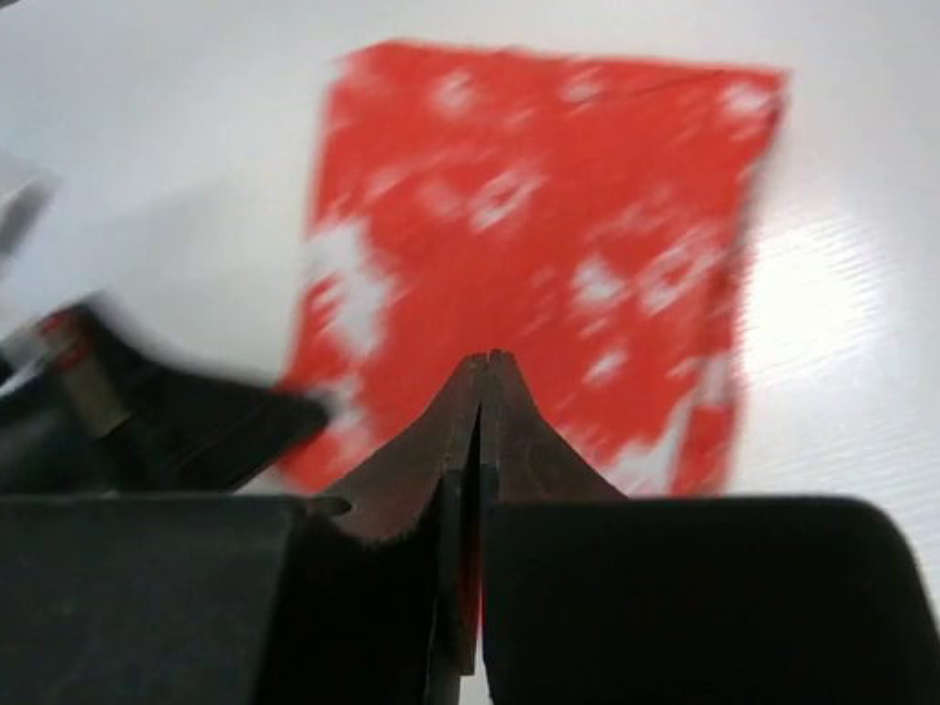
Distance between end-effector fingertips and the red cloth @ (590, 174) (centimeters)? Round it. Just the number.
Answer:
22
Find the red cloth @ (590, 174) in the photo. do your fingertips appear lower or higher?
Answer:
lower
